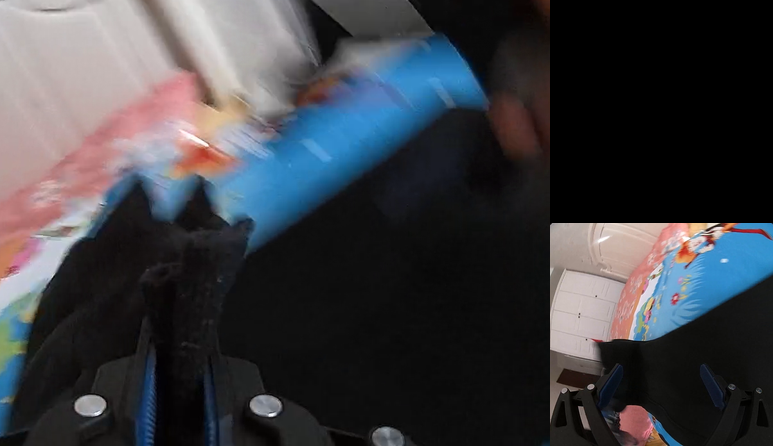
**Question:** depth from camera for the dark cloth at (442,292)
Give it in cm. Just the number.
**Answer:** 20

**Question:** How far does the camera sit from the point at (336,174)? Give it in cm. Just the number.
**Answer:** 37

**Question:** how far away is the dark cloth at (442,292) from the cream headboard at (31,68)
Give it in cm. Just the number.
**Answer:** 103

